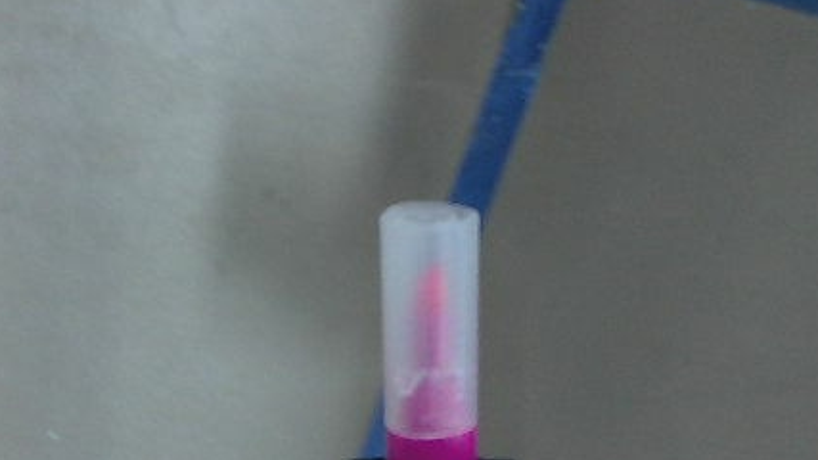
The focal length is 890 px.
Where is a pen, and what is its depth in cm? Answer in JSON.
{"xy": [430, 240], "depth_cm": 13.6}
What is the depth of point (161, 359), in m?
0.211
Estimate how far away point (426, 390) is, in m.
0.138
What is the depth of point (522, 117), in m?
0.197
